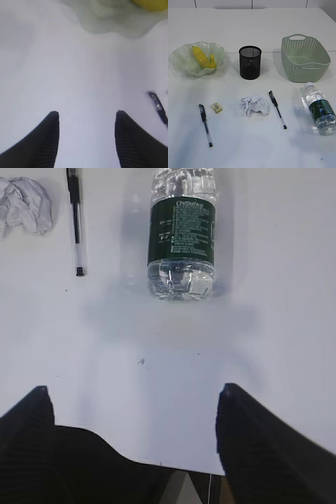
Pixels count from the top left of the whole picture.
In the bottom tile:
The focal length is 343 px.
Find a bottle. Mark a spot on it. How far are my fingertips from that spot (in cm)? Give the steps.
Where the fingertips would meet: pixel (132, 394), depth: about 12.1 cm
Bottle: pixel (183, 233), depth: about 29.0 cm
Ahead = object depth - fingertip depth = 29.0 - 12.1 = 16.9 cm
Right of the fingertips: about 4.1 cm
Down from the fingertips: about -10.0 cm
Straight-line distance = sqrt(ahead^2 + right^2 + down^2) = sqrt(16.9^2 + 4.1^2 + (-10.0)^2) = 20.1 cm
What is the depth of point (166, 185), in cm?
30.4
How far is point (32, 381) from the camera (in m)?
0.374
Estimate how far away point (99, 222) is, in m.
0.375
